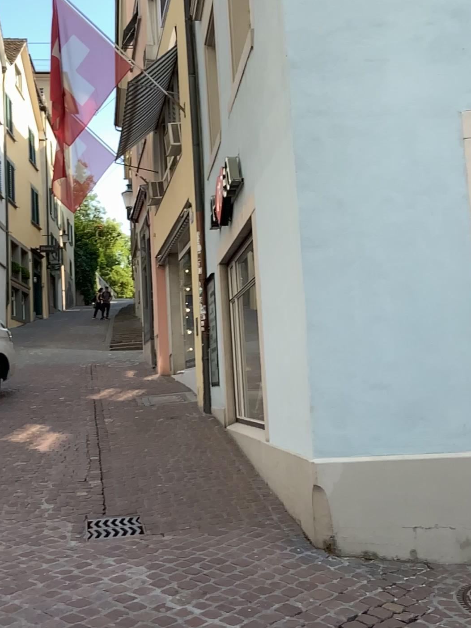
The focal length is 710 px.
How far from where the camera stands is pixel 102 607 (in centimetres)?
330

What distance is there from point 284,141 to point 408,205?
865 millimetres

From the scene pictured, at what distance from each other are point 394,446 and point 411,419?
0.61 feet

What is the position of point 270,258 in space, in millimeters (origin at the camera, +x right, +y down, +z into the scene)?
(241, -379, 4895)

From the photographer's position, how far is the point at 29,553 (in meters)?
4.06

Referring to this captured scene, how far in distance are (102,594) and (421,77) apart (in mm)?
3436

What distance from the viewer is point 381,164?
432 cm

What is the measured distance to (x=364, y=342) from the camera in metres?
4.23

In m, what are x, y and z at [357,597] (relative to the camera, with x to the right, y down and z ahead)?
(0.58, 1.35, 3.42)

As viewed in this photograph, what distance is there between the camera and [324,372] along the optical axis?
4239 millimetres

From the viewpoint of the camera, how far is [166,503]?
4998 mm

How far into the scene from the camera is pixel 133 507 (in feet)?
16.2

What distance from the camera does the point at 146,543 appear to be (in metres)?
4.19

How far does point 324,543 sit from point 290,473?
2.03 ft

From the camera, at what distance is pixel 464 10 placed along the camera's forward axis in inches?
172

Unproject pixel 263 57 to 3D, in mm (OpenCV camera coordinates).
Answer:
(186, -1680, 4654)
